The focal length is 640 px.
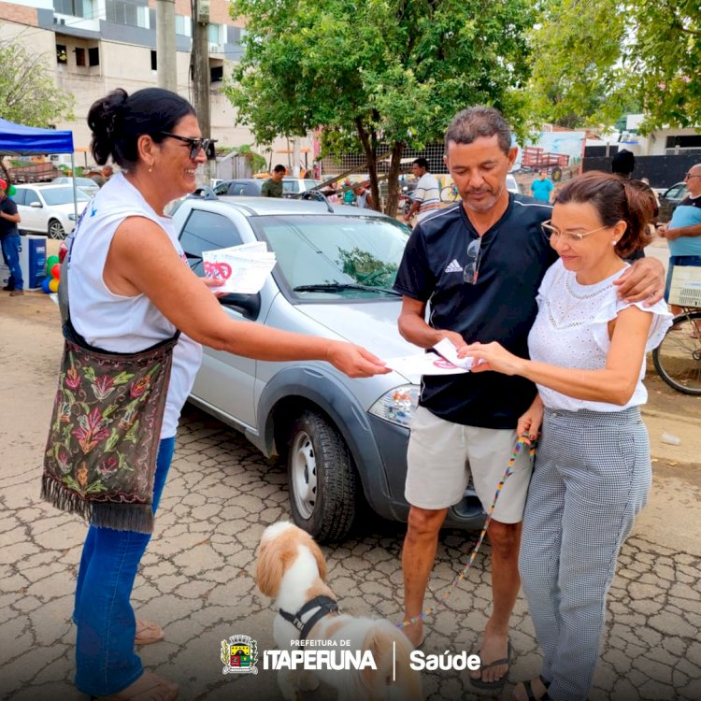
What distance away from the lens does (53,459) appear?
2.06m

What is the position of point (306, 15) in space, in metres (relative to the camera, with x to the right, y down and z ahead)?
(-0.55, -4.13, 7.89)

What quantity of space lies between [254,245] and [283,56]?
6.28m

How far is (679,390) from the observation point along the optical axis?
249 inches

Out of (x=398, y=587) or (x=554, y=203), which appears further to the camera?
(x=398, y=587)

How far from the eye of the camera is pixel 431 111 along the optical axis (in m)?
7.30

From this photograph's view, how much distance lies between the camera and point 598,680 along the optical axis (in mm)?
2545

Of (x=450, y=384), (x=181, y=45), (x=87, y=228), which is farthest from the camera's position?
(x=181, y=45)

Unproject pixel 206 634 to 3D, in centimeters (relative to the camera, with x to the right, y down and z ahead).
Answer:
(-62, 122, 276)

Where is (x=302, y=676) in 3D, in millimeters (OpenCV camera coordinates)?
(-169, 1144, 2246)

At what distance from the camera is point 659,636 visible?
280 centimetres

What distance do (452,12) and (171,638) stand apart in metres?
7.26

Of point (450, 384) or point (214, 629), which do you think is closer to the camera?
point (450, 384)

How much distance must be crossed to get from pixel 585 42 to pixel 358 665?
8.19 metres

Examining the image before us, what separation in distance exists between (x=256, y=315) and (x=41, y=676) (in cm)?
208

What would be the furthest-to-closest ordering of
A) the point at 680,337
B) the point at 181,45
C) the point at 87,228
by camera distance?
the point at 181,45, the point at 680,337, the point at 87,228

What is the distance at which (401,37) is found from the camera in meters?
7.72

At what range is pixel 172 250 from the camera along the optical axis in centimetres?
183

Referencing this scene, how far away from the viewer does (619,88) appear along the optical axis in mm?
8102

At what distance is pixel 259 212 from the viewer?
14.3ft

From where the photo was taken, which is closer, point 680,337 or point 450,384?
point 450,384

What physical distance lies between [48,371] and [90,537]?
16.5ft

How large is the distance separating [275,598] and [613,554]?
1.17m
